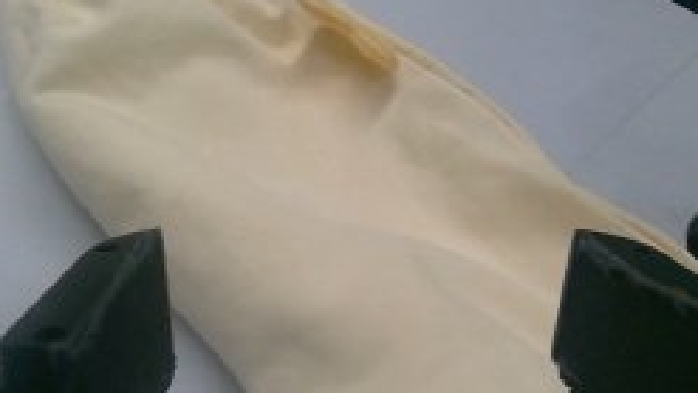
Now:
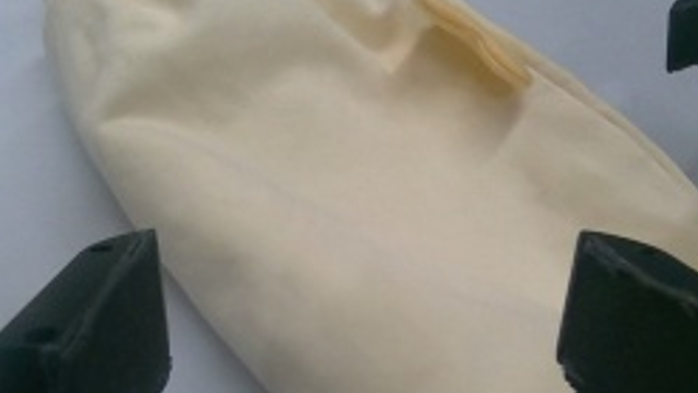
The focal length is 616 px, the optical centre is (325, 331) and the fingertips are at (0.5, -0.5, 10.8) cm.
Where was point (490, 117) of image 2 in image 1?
[368, 95]
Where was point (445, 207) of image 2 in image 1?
[328, 165]
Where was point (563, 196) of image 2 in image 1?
[428, 155]
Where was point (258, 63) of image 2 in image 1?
[166, 51]
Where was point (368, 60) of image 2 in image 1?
[266, 54]
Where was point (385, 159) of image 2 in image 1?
[279, 129]
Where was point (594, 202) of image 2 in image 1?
[453, 157]
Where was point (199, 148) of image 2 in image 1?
[115, 117]
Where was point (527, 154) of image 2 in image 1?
[399, 123]
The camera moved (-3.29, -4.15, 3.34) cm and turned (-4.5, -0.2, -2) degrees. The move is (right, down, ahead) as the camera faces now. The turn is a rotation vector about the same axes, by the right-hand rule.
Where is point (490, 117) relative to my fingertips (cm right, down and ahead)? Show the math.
In image 1: (368, 95)
Lens distortion: small
With the camera's turn undone = (368, 95) rotated by (4.5, 0.2, 2) degrees = (381, 39)
Shift in x = 381 − 490 = -109 px
Pixels from centre = 381 − 325 = 56 px
Depth = (focal length × move right − pixels from centre × move ahead) ÷ shift = (616 × (-3.29) − 56 × 3.34) ÷ (-109) = (-2026.64 − 187.04) ÷ (-109) = -2213.68 ÷ (-109) = 20.3 cm
Right of the camera = (x − centre x) × depth ÷ focal length = (490 − 325) × 20.3 ÷ 616 = 5.4 cm
Down from the camera = (y − centre y) × depth ÷ focal length = (117 − 331) × 20.3 ÷ 616 = -7.1 cm
From the fingertips = (right, down, depth) − fingertips = (5.4, -7.1, 20.3) − (0.5, -0.5, 10.8) = (4.9, -6.6, 9.5) cm
Would the fingertips close on that exact spot? no
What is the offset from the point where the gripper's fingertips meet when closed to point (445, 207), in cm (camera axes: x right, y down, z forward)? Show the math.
In image 1: (328, 165)
Lens distortion: small
With the camera's turn undone = (328, 165) rotated by (4.5, 0.2, 2) degrees = (337, 112)
Shift in x = 337 − 445 = -108 px
Pixels from centre = 337 − 325 = 12 px
Depth = (focal length × move right − pixels from centre × move ahead) ÷ shift = (616 × (-3.29) − 12 × 3.34) ÷ (-108) = (-2026.64 − 40.08) ÷ (-108) = -2066.72 ÷ (-108) = 19.1 cm
Right of the camera = (x − centre x) × depth ÷ focal length = (445 − 325) × 19.1 ÷ 616 = 3.7 cm
Down from the camera = (y − centre y) × depth ÷ focal length = (207 − 331) × 19.1 ÷ 616 = -3.8 cm
From the fingertips = (right, down, depth) − fingertips = (3.7, -3.8, 19.1) − (0.5, -0.5, 10.8) = (3.2, -3.3, 8.3) cm
Would the fingertips close on that exact spot? no
